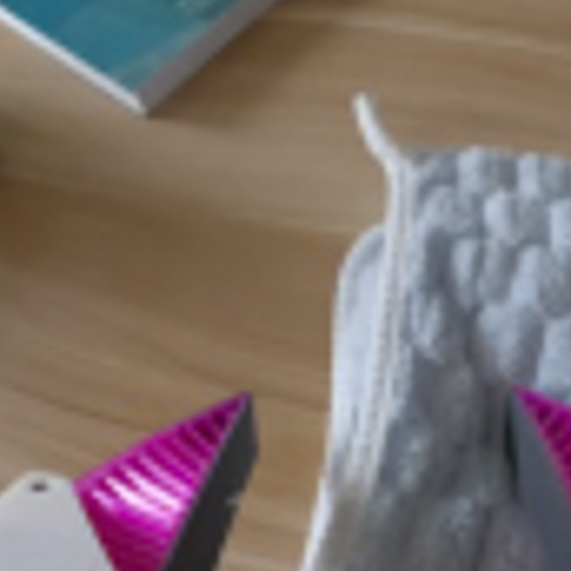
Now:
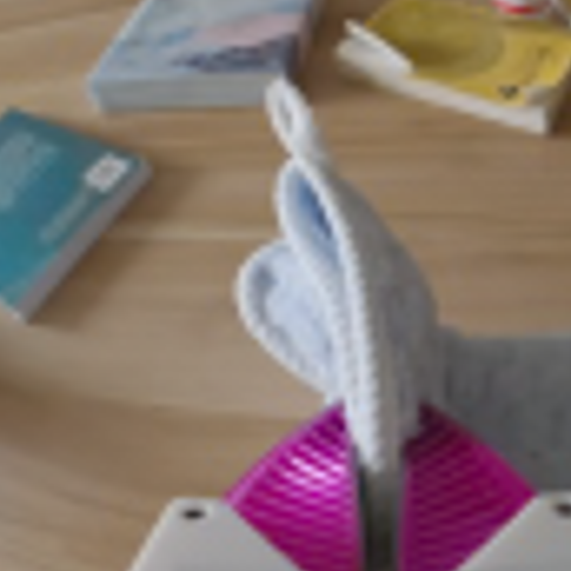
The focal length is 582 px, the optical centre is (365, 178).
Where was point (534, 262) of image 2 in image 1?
out of view
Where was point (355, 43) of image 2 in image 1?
out of view
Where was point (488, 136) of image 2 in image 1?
out of view
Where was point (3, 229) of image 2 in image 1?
out of view
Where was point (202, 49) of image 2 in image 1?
out of view
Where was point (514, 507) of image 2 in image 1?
on the gripper
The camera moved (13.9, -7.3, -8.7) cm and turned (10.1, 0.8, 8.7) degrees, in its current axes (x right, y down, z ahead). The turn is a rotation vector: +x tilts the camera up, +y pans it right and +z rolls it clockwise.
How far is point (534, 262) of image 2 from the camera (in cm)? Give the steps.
Same point in image 1: out of view, so can't triangulate
Depth by eye ≈ 38.0 cm
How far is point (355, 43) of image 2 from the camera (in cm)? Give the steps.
Same point in image 1: out of view, so can't triangulate
Depth by eye ≈ 52.5 cm
